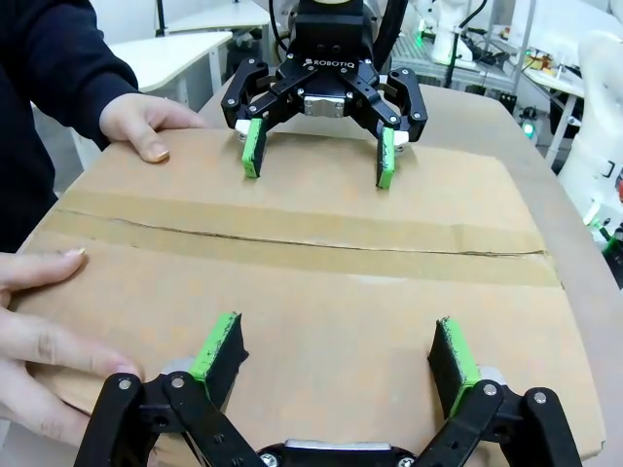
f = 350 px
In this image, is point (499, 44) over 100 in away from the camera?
no
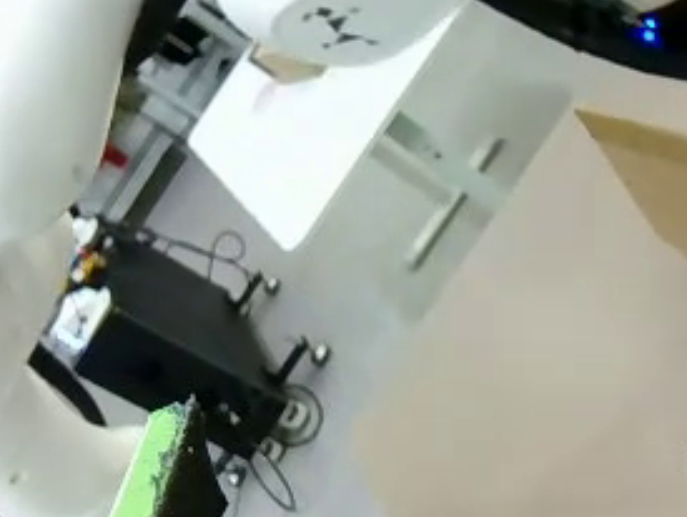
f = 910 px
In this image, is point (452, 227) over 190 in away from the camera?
no
